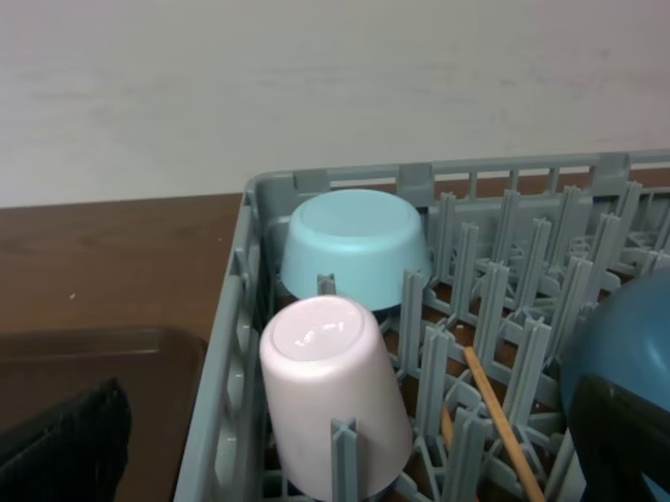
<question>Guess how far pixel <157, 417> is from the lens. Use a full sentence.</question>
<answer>Pixel <157, 417> lies at roughly 29.9 cm from the camera.</answer>
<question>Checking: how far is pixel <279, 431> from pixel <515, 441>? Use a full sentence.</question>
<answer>The real-world distance between pixel <279, 431> and pixel <515, 441> is approximately 13.4 cm.</answer>
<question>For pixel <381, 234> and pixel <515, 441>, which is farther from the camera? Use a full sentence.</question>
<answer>Between pixel <381, 234> and pixel <515, 441>, the object deeper in the scene is pixel <381, 234>.</answer>
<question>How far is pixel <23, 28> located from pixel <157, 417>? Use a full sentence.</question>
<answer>Pixel <23, 28> and pixel <157, 417> sit about 47.1 cm from each other.</answer>
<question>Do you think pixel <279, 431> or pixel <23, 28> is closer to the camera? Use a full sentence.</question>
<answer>Measured from the camera, the closer of pixel <279, 431> and pixel <23, 28> is pixel <279, 431>.</answer>
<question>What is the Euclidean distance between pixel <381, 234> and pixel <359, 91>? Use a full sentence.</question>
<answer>From pixel <381, 234> to pixel <359, 91> it is 31.9 cm.</answer>
